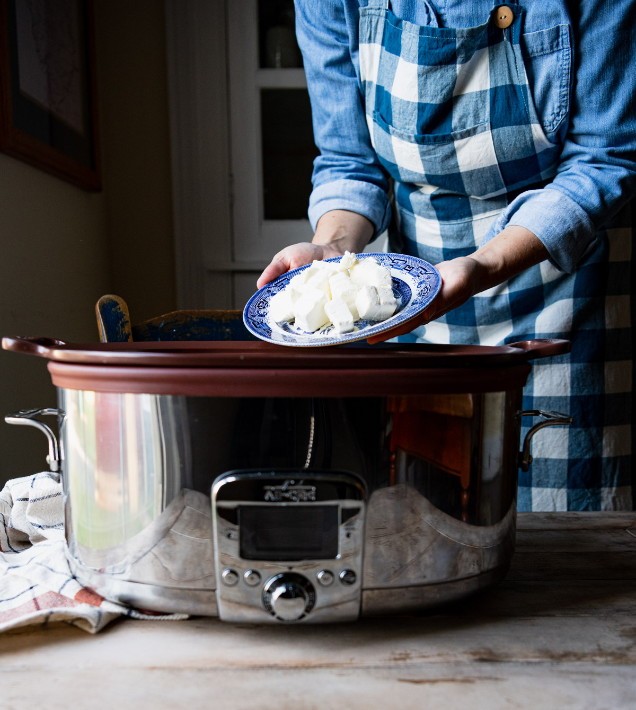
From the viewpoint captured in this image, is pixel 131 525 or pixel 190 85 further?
pixel 190 85

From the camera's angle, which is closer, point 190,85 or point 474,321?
point 474,321

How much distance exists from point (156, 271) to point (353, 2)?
1191 millimetres

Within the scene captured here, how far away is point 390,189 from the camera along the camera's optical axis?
3.71ft

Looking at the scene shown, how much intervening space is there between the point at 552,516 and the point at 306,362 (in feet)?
1.66

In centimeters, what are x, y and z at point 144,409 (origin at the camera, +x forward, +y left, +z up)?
(44, 12, -4)

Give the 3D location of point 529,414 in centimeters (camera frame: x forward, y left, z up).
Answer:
(52, -18, -5)

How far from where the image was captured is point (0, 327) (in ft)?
4.05

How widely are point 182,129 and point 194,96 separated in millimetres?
108

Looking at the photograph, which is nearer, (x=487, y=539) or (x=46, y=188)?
(x=487, y=539)

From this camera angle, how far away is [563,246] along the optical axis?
793 millimetres

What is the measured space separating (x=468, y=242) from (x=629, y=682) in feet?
2.32

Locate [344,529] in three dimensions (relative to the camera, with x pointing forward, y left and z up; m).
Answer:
(0.44, -0.02, -0.13)

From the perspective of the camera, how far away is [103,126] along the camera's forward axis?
1.86m

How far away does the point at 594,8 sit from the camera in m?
0.82

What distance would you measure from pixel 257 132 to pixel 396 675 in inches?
70.5

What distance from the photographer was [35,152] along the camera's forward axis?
1.34 meters

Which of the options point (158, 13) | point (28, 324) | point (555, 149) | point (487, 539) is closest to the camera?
point (487, 539)

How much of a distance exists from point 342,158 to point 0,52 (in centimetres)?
74

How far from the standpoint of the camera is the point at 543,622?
49cm

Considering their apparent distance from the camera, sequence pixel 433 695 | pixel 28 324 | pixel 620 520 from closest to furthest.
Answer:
1. pixel 433 695
2. pixel 620 520
3. pixel 28 324

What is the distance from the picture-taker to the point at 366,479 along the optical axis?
0.44 meters

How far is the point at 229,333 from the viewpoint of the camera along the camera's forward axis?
3.38 ft
